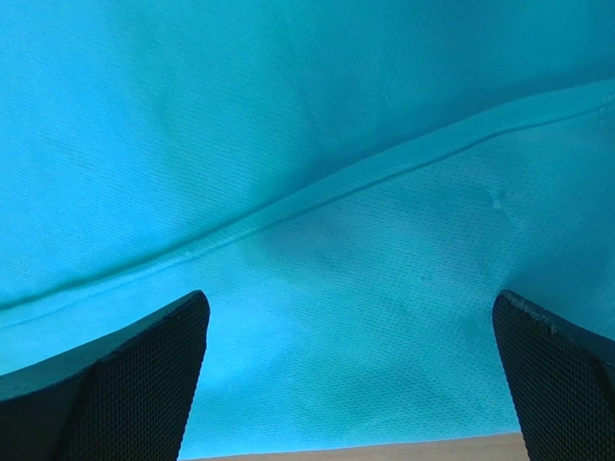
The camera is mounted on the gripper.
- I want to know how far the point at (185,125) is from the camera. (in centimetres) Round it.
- About 16 centimetres.
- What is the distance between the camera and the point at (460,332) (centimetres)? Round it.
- About 16 centimetres.
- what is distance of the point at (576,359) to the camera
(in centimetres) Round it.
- About 9 centimetres.
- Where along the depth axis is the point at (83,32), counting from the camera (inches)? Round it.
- About 6 inches.
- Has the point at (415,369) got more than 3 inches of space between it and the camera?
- Yes.
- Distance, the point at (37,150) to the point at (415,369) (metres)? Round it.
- About 0.17 metres.
